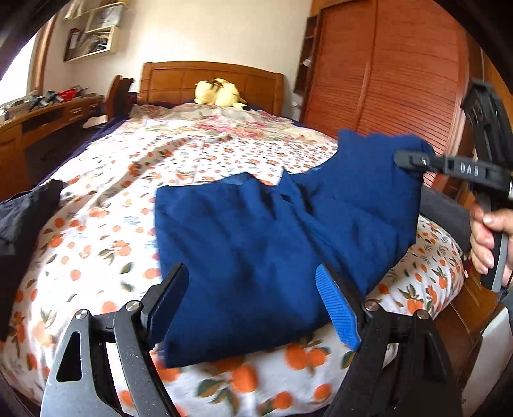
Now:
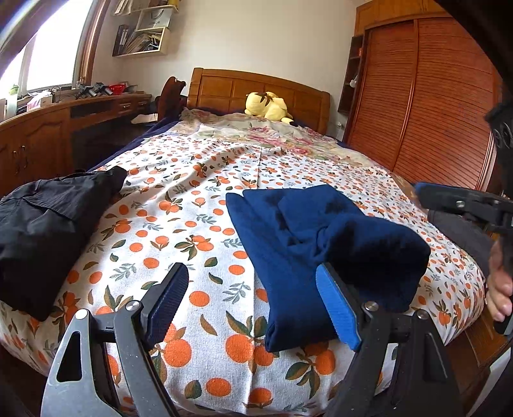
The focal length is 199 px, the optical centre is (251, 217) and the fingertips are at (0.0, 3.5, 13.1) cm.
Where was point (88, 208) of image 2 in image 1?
[24, 228]
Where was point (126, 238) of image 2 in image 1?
[58, 252]
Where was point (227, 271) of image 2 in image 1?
[142, 276]
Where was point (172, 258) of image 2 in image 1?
[93, 267]
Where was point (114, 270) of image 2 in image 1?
[47, 286]
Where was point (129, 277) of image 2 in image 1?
[58, 291]
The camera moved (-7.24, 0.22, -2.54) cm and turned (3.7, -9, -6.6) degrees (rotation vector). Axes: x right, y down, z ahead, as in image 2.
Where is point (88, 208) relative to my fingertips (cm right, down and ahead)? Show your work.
Match in image 1: (24, 228)
Lens distortion: too large to triangulate
Depth ≈ 21.4 cm
Right of the camera ≈ -23.4 cm
Down from the camera ≈ -1.2 cm
Offset = (right, down, depth) - fingertips = (-23.4, -1.2, 21.4) - (0.0, 3.5, 13.1) = (-23.4, -4.7, 8.3) cm
Between the fingers? no
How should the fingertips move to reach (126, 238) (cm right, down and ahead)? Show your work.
Match in image 1: (58, 252)
Lens distortion: too large to triangulate
Depth ≈ 24.2 cm
Right of the camera ≈ -17.8 cm
Down from the camera ≈ 3.1 cm
Offset = (right, down, depth) - fingertips = (-17.8, 3.1, 24.2) - (0.0, 3.5, 13.1) = (-17.8, -0.4, 11.1) cm
Between the fingers? no
